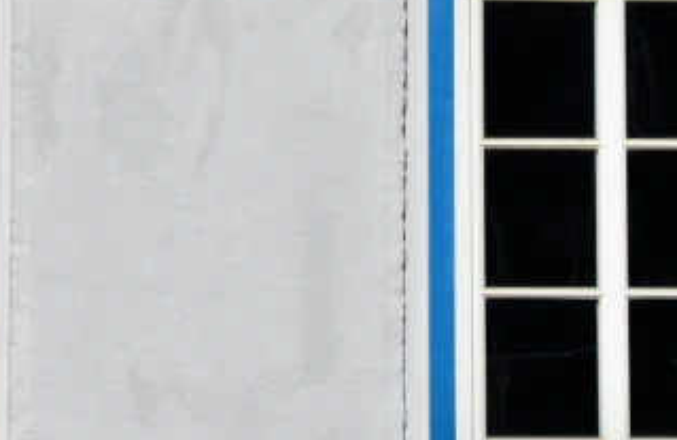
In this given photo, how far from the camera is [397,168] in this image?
512 centimetres

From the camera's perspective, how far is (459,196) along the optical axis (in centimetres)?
519

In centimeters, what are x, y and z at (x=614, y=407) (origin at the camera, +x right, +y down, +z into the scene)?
(75, 51, 525)

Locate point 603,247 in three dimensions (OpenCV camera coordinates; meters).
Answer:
(0.72, 0.07, 5.22)

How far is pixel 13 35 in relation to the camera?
502 cm

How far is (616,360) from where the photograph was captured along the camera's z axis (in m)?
5.23

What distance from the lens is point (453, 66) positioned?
517 centimetres

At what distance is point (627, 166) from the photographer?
5.27 metres

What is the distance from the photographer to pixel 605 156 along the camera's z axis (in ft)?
17.1

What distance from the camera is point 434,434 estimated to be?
5176 millimetres

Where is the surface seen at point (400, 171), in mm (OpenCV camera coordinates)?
(165, -132, 5121)

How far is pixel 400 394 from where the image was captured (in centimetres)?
513

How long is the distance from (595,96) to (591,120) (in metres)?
0.07
